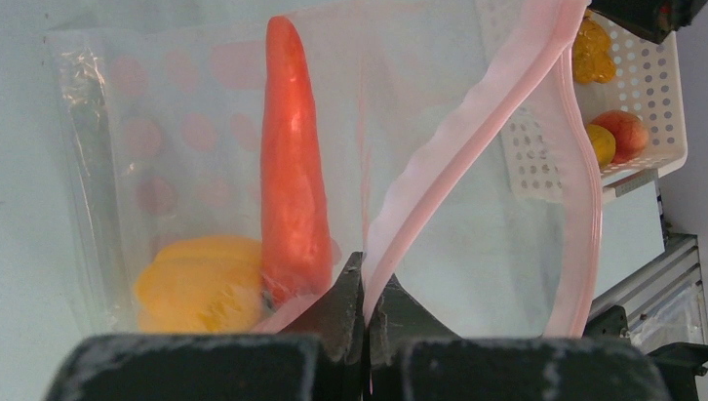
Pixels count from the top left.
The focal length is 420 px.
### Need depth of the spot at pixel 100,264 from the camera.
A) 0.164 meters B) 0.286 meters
B)

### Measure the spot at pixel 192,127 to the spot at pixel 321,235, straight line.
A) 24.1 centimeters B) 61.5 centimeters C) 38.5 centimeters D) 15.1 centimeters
D)

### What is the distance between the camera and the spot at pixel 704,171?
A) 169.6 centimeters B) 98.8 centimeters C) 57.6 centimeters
C)

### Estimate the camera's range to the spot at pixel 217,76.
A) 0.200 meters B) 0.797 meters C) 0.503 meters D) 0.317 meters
D)

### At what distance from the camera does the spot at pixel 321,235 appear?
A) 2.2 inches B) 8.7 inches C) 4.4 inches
B)

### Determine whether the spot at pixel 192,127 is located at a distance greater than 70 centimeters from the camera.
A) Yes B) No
B)

